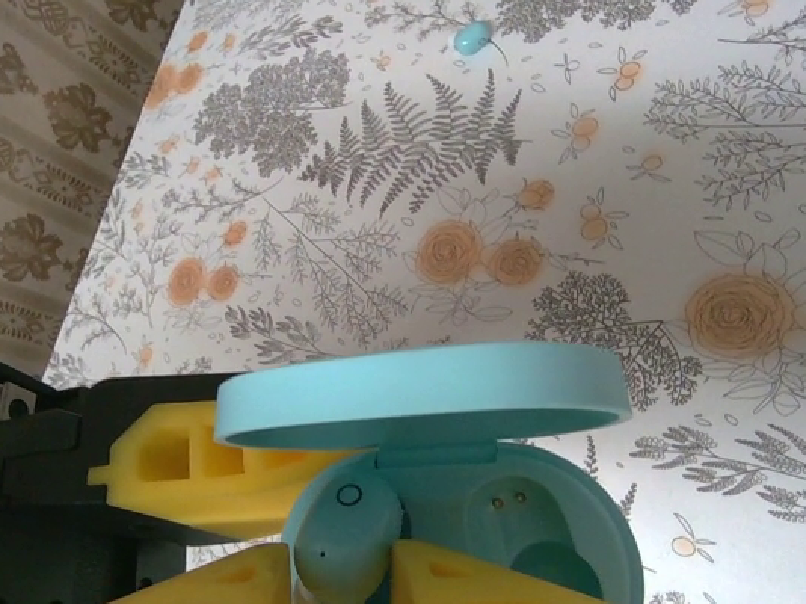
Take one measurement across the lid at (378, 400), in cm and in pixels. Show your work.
Physical span ≈ 5.4 cm
Opposite edges: (217, 413), (625, 382)
Span in pixels = √((625 - 217)² + (413 - 382)²) = 409 px
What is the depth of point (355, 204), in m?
0.39
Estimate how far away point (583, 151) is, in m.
0.32
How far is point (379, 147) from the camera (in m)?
0.39
